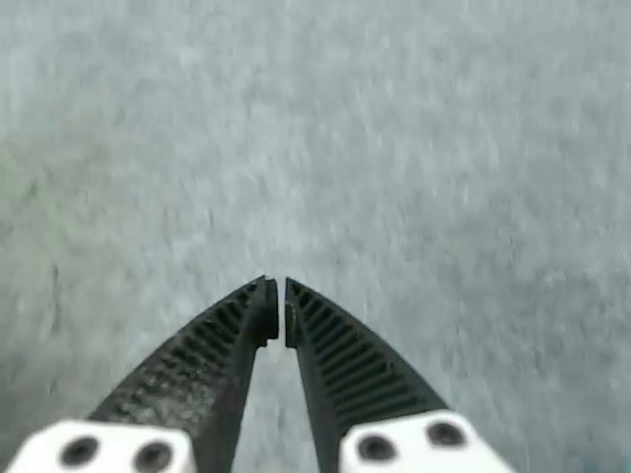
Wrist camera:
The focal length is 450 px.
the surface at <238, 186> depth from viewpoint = 27.9 centimeters
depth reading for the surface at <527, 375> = 22.9 centimeters
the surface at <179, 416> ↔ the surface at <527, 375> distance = 20.4 centimeters
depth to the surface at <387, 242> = 25.9 centimeters
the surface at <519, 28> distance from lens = 29.8 centimeters
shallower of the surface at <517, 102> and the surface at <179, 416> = The surface at <179, 416>
